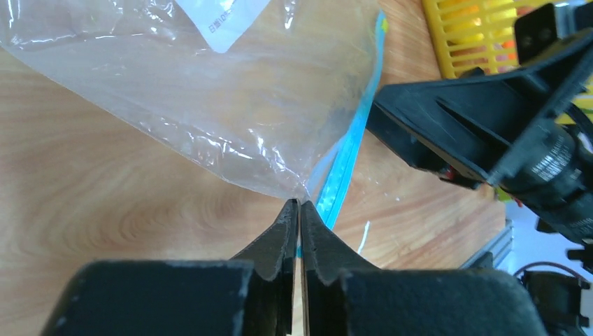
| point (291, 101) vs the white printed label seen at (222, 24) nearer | The white printed label seen at (222, 24) |
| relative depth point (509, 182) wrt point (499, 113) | 3.5 centimetres |
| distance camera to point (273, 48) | 21.2 centimetres |
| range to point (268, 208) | 21.2 centimetres |
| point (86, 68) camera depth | 13.7 centimetres |
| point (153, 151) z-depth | 15.8 centimetres |
